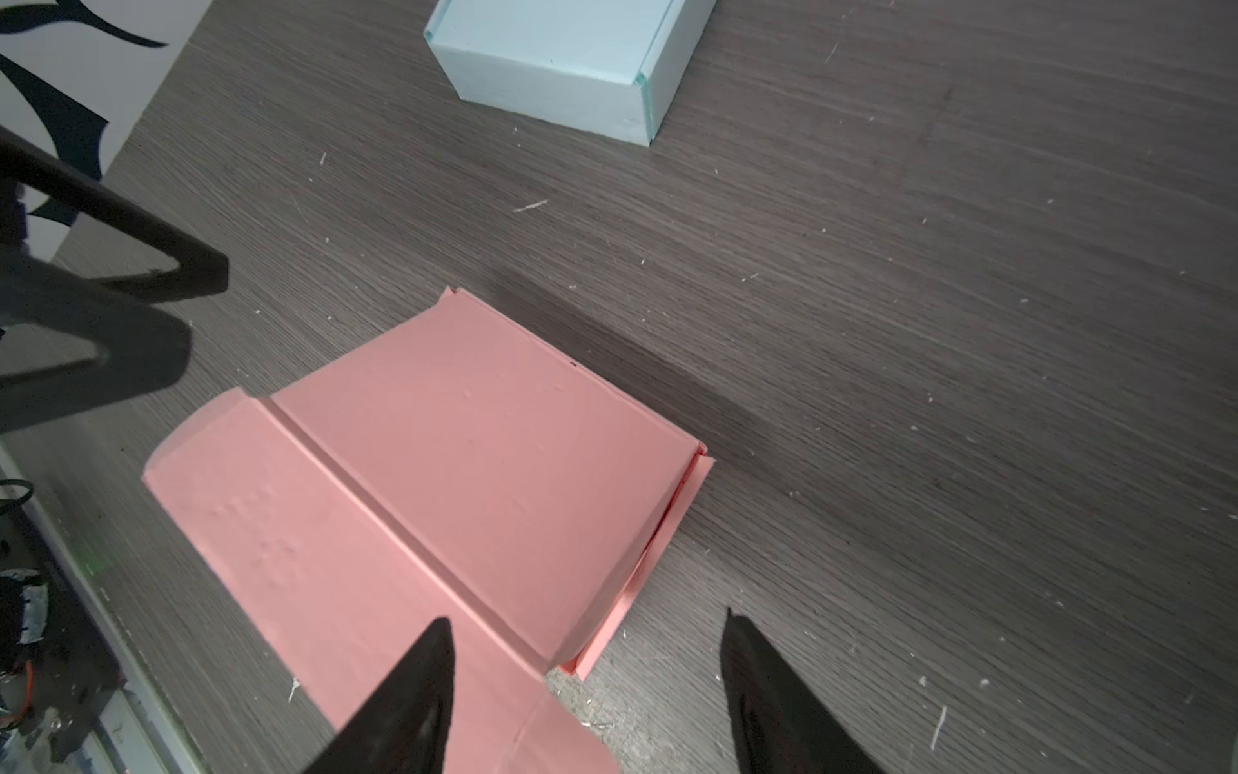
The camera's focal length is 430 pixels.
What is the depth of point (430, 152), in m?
0.304
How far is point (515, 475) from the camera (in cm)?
15.8
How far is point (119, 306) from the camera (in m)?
0.099
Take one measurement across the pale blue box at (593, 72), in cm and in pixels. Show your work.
Actual span ≈ 15.3 cm
Endpoints: (445, 72), (683, 72)
Apparent span = 683 - 445 = 238 px
